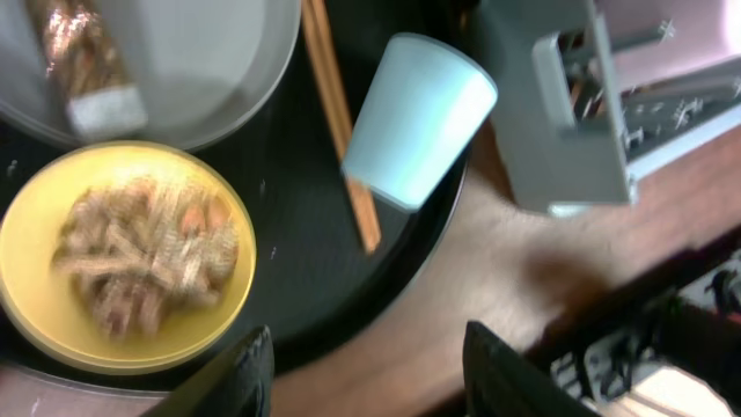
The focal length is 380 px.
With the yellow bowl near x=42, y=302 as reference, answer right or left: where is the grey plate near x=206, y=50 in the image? right
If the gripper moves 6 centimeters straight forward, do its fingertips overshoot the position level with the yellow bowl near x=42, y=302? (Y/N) N
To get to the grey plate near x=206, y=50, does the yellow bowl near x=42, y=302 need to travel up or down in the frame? up
